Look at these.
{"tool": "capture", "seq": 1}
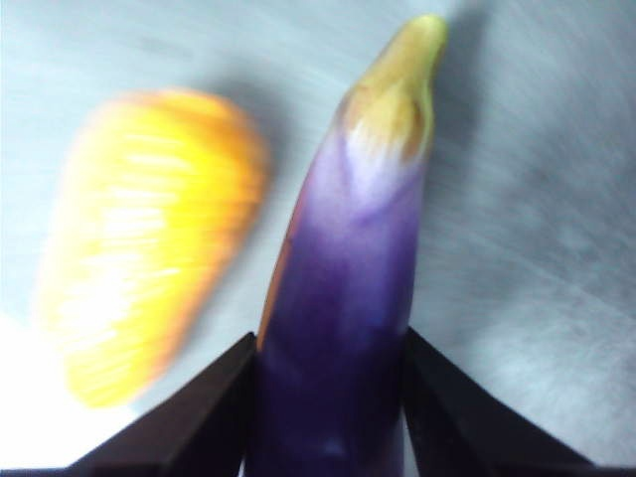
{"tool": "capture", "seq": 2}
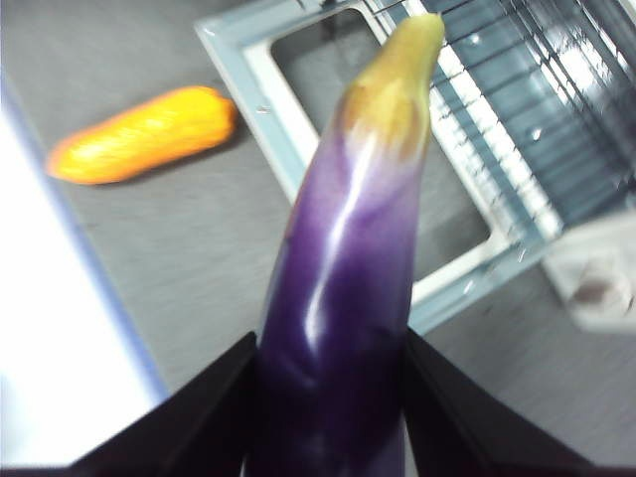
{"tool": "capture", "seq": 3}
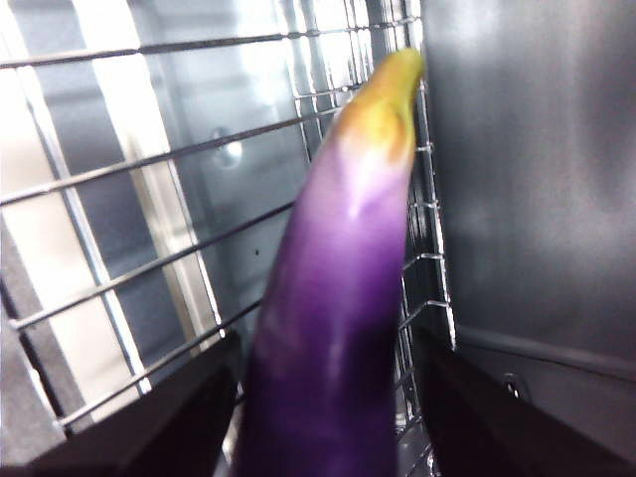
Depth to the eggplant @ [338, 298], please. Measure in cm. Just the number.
9.9
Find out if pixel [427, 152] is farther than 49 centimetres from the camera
nope
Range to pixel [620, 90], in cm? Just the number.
16.8
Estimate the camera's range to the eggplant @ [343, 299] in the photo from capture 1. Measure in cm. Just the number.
9.1
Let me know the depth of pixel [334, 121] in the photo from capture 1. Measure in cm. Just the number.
10.3
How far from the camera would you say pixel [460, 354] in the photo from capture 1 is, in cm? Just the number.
15.1
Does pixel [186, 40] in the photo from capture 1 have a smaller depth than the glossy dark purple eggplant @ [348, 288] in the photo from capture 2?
nope
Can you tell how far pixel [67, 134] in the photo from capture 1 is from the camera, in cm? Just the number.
17.9
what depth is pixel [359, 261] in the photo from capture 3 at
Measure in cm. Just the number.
10.0
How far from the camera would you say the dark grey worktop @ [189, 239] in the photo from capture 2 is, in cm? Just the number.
35.7
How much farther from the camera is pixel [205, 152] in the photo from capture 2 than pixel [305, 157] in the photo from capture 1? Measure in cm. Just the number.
22.1
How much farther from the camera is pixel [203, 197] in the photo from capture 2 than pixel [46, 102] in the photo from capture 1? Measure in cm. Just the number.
18.6
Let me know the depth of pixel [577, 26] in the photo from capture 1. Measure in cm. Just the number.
11.8
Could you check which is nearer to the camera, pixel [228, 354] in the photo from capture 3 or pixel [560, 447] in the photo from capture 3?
pixel [560, 447] in the photo from capture 3
